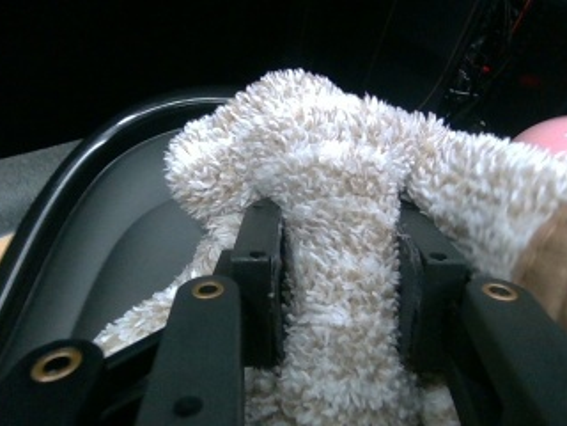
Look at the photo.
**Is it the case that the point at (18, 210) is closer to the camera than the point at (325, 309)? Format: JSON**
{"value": false}

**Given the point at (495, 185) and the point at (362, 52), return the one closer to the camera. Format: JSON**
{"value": "point at (495, 185)"}

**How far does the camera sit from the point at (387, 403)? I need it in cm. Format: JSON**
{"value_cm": 8.3}

